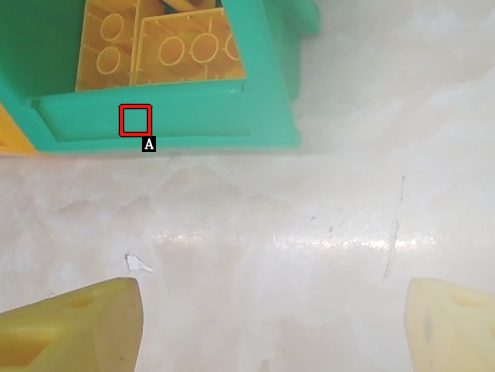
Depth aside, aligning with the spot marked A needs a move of 5.2 cm left and 0.1 cm up.
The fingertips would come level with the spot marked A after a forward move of 8.8 cm.
